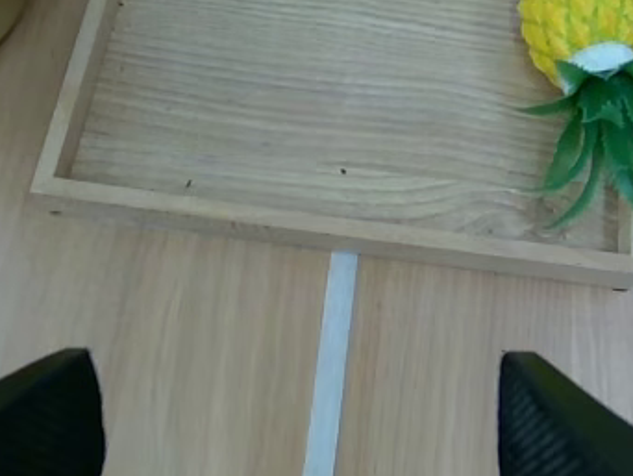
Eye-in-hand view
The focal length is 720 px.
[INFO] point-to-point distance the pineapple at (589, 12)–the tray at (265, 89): 14.8 cm.
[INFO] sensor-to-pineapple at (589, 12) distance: 28.2 cm.
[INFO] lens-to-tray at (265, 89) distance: 33.5 cm.
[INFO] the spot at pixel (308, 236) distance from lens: 30.9 cm.
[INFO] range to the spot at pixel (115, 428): 30.3 cm.
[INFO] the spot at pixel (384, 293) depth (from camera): 31.6 cm.
